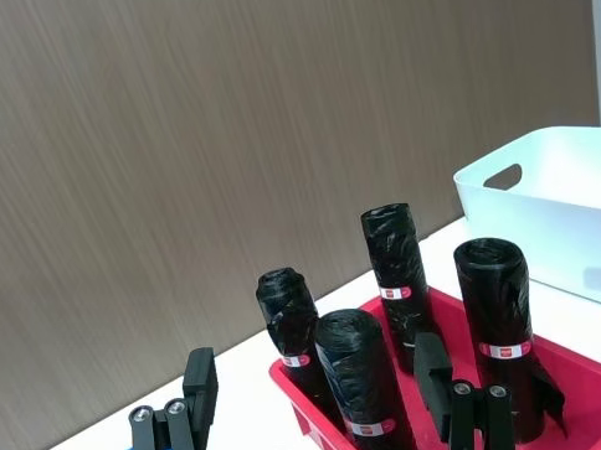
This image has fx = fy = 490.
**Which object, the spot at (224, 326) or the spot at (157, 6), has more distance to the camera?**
spot at (224, 326)

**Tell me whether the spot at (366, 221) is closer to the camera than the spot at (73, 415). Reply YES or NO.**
YES.

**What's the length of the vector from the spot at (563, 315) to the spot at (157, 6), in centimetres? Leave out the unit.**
51.8

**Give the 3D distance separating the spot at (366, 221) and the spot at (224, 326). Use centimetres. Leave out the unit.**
26.1

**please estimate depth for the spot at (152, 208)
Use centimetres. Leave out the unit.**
53.4

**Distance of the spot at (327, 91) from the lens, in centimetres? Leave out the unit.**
59.7

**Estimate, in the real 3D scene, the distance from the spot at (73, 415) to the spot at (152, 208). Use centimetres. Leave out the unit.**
24.6

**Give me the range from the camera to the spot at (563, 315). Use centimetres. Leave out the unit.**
49.7

